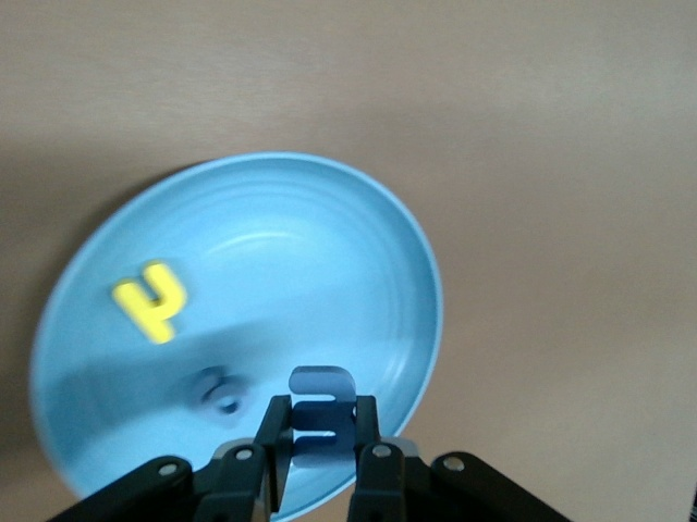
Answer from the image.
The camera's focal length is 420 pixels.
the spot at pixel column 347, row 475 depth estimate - 9.7 in
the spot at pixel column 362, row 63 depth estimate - 8.5 in
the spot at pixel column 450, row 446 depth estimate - 12.5 in
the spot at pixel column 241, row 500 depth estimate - 3.5 in
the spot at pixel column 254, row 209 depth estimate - 7.9 in
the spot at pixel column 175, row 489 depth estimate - 4.1 in
